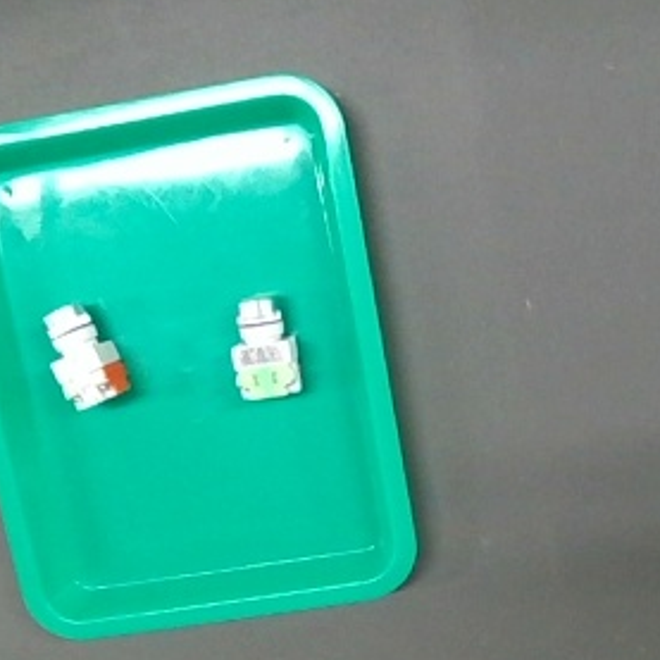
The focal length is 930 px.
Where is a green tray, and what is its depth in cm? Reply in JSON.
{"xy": [179, 501], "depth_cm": 62.0}
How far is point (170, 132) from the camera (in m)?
0.57
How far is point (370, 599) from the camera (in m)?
0.60
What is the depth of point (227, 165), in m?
0.58
